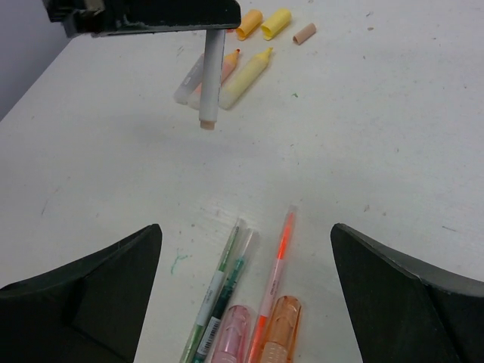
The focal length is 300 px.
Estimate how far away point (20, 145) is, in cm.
48.0
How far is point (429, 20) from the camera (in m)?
0.333
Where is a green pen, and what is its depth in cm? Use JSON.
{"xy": [225, 261], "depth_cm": 28.0}
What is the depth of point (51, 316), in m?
0.067
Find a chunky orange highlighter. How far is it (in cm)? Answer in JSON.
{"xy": [280, 339], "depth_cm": 22.5}
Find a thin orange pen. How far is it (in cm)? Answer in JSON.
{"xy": [273, 283], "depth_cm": 25.2}
